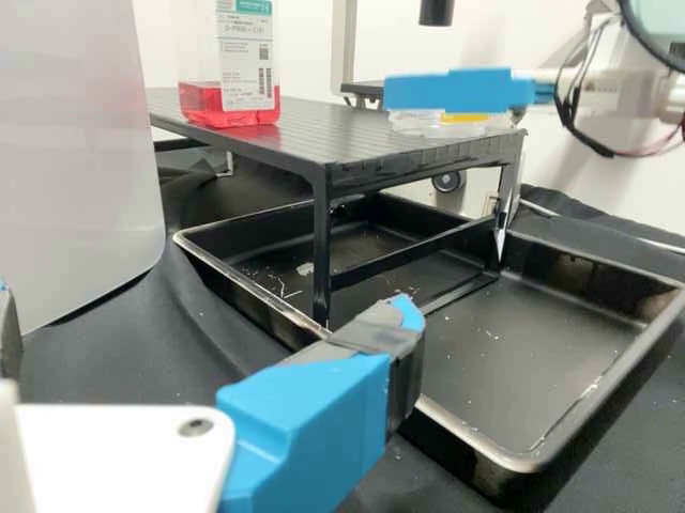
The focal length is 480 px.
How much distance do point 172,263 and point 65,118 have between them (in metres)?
0.150

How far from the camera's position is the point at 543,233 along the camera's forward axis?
611mm

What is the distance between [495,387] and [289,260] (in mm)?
270

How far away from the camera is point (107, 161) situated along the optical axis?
1.353 feet

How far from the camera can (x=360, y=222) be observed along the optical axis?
64.3 centimetres

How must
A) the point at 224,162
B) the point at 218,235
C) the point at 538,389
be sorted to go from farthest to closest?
the point at 224,162
the point at 218,235
the point at 538,389

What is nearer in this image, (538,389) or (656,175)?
(538,389)

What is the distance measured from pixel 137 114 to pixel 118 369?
0.224 meters

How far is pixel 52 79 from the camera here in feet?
1.165

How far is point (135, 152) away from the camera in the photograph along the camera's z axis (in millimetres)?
436

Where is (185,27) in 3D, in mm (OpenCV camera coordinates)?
(-132, -199, 416)

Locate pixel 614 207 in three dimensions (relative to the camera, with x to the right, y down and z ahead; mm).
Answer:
(404, -74, 713)

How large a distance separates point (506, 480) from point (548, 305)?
0.811 ft

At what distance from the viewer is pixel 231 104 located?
0.413 m

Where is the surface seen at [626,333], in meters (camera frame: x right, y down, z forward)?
(0.240, 0.063, 0.406)

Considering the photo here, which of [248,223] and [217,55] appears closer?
[217,55]

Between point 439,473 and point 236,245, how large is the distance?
339 millimetres

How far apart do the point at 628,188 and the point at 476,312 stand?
42.0 cm

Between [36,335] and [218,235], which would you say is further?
[218,235]

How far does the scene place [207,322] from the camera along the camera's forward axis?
0.391 meters

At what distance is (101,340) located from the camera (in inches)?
14.75

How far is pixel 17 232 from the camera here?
1.174 feet

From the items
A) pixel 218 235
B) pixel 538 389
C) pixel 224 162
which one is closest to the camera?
pixel 538 389
